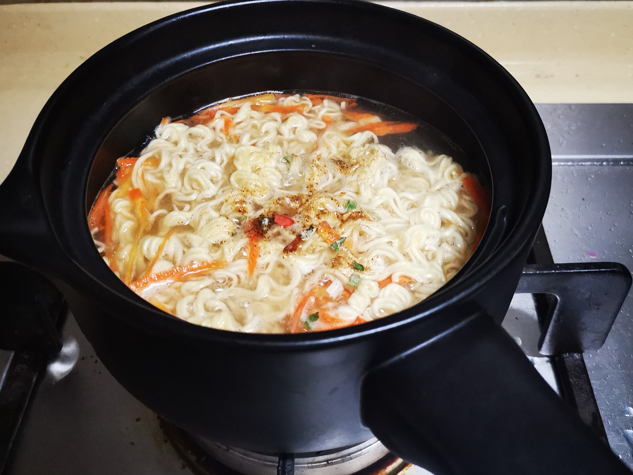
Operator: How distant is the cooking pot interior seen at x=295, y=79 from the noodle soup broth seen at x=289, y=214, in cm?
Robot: 7.2 cm.
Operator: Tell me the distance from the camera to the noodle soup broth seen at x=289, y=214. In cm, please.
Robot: 30.3 cm.
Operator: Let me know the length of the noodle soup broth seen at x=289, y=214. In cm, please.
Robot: 15.6 cm.
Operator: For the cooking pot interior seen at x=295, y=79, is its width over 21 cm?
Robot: No.
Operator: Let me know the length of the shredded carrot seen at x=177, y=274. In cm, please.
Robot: 3.7 cm.
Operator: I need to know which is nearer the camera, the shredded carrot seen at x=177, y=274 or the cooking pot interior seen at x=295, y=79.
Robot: The shredded carrot.
